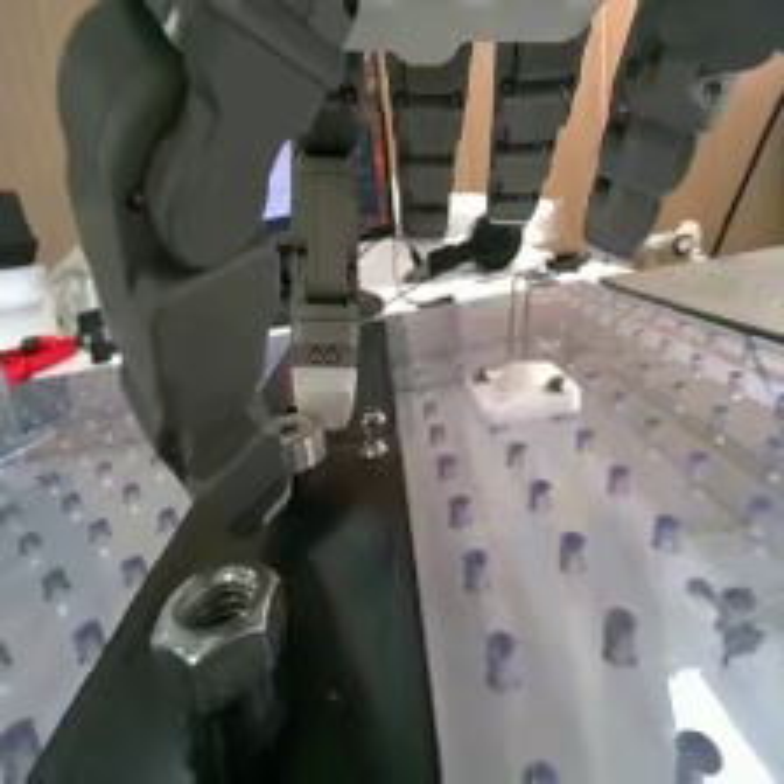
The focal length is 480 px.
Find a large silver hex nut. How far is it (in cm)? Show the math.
Location: (218, 638)
Opposite edges: (152, 640), (281, 640)
Span in the image = 281 − 152 = 129 px
Physical span ≈ 1.9 cm
Depth = focal length × physical span ÷ span in the image = 480 × 1.9 ÷ 129 = 7.1 cm
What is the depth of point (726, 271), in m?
0.37
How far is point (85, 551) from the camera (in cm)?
15.5
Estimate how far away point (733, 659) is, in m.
0.09
